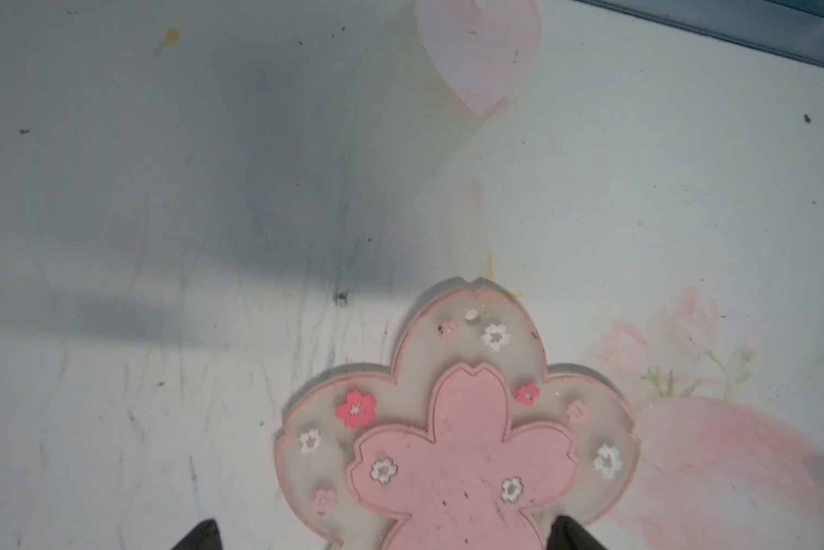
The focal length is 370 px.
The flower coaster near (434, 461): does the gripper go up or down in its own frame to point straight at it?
down

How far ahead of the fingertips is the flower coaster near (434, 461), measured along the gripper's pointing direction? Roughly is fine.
around 5 cm

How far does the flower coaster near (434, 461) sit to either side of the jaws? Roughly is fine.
2 cm right

